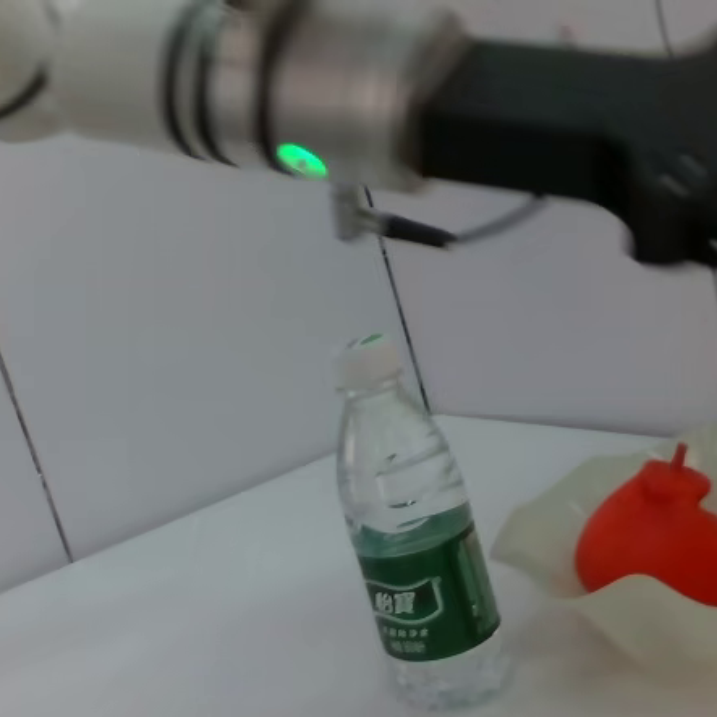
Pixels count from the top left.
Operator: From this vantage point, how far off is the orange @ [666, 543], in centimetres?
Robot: 46.9 centimetres
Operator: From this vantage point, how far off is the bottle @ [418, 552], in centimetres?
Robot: 44.9 centimetres
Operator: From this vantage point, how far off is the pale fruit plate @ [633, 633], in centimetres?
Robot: 42.9 centimetres
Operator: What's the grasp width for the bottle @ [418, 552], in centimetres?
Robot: 5.8 centimetres
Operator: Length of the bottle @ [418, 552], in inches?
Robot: 7.1 inches
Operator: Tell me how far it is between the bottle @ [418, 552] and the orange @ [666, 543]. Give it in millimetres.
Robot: 121 millimetres
